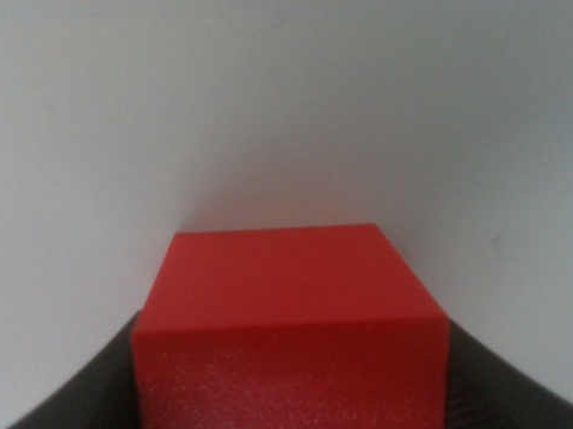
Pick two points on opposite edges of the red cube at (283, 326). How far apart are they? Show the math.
Actual span ≈ 5.0 cm
Endpoints: (135, 326), (448, 326)
Span in pixels = 448 - 135 = 313 px
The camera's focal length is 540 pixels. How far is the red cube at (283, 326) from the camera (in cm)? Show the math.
Depth = focal length · actual span / span in pixels = 540 · 5.0 / 313 = 8.6 cm
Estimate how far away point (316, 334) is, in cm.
8.4
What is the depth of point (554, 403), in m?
0.077
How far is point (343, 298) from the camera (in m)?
0.092
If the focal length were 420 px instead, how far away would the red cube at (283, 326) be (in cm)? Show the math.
Depth = focal length · actual span / span in pixels = 420 · 5.0 / 313 = 6.7 cm
